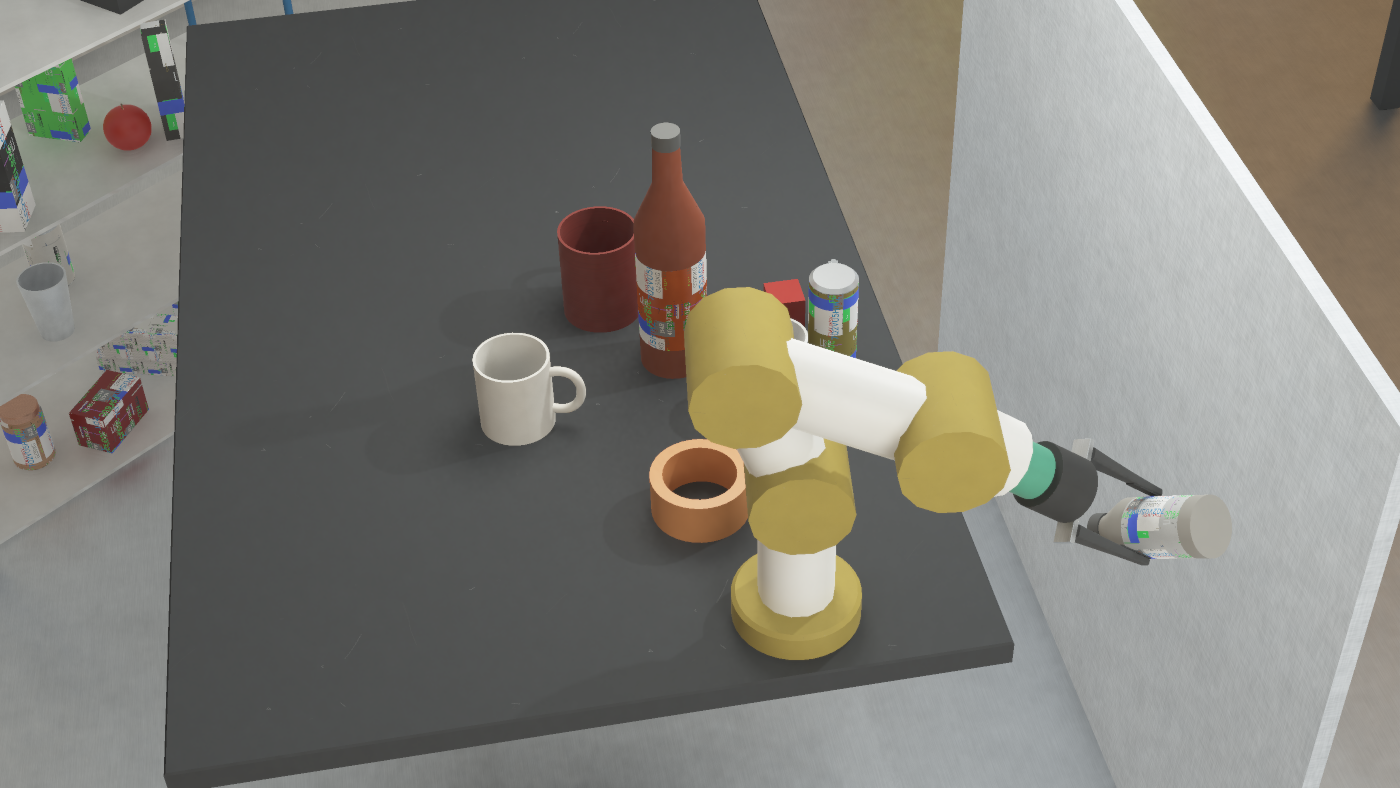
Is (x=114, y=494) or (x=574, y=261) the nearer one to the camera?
(x=574, y=261)

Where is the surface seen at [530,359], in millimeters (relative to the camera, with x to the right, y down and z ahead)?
(-182, -37, 2108)

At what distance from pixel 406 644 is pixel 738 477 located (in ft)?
1.208

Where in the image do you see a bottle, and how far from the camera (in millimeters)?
(1168,526), 1791 millimeters

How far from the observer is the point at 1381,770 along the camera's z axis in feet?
9.053

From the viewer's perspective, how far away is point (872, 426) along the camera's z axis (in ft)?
5.451

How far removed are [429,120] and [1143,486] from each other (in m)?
1.147

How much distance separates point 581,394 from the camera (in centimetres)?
207.7

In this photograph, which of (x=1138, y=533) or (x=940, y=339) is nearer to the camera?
(x=1138, y=533)

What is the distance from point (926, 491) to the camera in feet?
5.481

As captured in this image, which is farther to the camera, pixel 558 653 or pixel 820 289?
pixel 820 289

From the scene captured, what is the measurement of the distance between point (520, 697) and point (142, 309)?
1607mm

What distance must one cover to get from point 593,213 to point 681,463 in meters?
0.358

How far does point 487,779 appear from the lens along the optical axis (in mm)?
2784

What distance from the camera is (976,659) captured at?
187.3 centimetres

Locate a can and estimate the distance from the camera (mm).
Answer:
(833,308), 2074 mm

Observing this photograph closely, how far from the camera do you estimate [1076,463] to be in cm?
174.9

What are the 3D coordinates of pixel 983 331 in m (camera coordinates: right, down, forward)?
(0.450, -0.099, 3.116)

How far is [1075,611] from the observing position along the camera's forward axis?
2.828 meters
